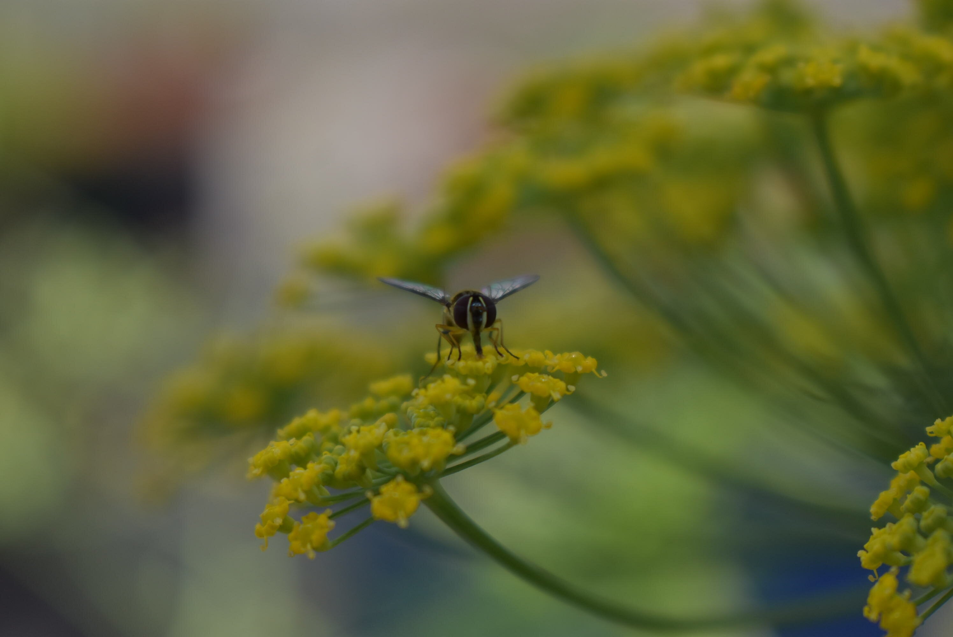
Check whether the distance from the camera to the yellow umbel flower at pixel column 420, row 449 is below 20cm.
yes
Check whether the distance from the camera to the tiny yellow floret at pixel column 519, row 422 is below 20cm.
yes
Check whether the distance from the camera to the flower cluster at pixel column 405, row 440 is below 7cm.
no
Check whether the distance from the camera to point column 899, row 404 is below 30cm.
yes
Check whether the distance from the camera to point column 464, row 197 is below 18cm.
yes
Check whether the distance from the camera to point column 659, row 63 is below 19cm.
yes
